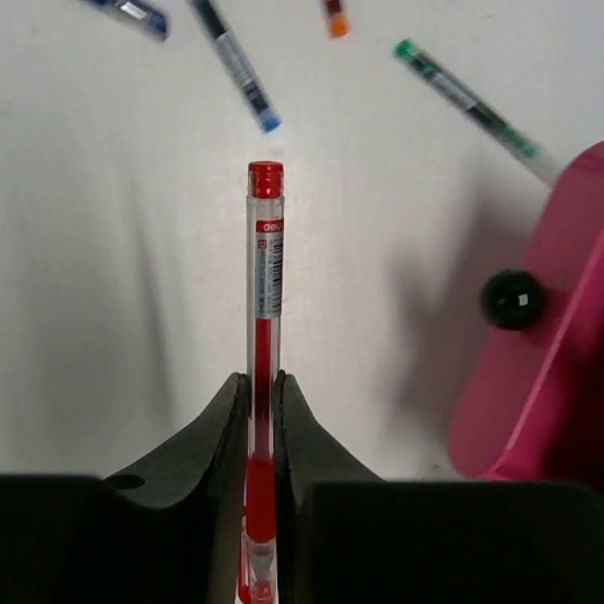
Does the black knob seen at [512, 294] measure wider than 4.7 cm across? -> No.
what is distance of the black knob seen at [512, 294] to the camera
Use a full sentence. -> The distance from the camera to the black knob seen at [512, 294] is 24.4 cm.
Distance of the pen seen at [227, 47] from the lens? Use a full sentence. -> In this image, the depth of the pen seen at [227, 47] is roughly 29.6 cm.
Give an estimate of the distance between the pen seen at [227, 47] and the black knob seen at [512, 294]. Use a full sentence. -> The segment joining the pen seen at [227, 47] and the black knob seen at [512, 294] has a length of 20.7 cm.
